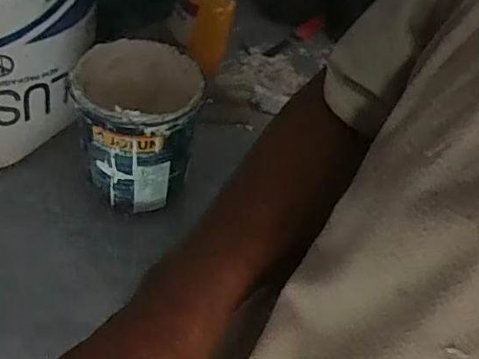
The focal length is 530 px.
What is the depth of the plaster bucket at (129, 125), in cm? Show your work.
Edges: (137, 39), (137, 213)
Actual span ≈ 21.8 cm
Span in pixels = 213 − 39 = 174 px
Distance from the camera = focal length × actual span ÷ span in pixels = 530 × 21.8 ÷ 174 = 66.4 cm
